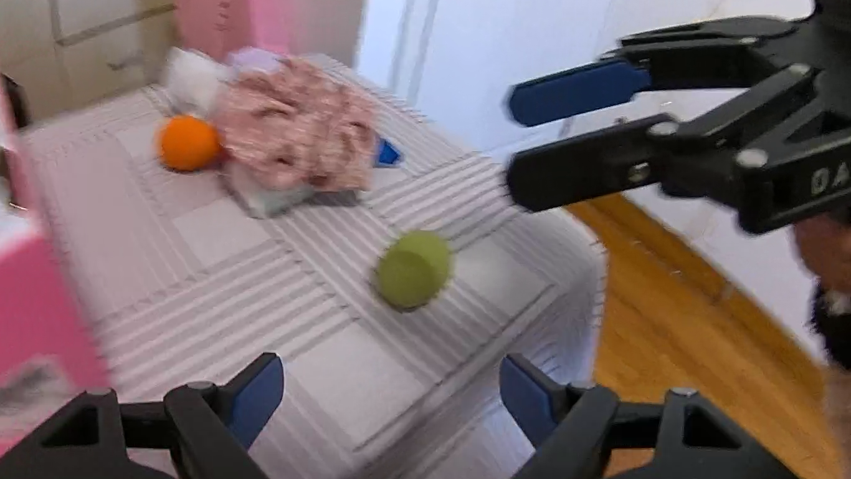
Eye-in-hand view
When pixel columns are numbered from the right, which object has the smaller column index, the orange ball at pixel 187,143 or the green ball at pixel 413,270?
the green ball
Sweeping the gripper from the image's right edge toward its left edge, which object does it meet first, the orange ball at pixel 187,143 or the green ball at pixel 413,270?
the green ball
